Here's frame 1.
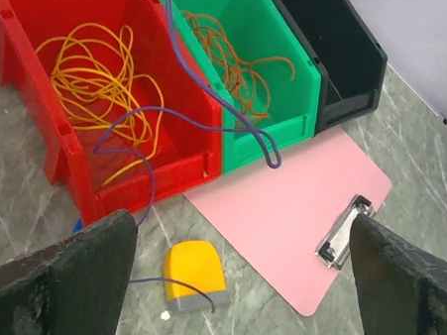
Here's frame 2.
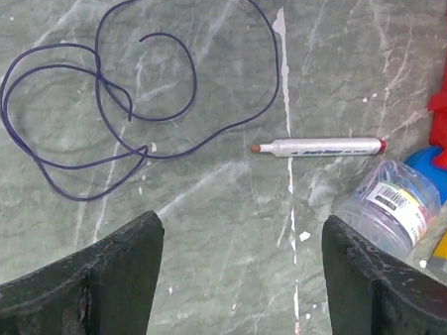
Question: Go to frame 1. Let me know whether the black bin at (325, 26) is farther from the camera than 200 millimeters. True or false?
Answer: True

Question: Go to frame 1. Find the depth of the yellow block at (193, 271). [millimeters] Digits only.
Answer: 328

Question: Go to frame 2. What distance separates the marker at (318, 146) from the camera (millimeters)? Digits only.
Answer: 317

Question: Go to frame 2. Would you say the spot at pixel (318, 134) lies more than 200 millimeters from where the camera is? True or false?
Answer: True

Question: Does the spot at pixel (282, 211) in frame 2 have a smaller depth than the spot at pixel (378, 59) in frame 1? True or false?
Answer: True

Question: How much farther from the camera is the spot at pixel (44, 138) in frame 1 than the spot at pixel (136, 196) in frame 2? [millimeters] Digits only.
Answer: 45

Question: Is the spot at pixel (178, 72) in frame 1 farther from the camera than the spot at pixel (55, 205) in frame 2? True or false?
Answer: True

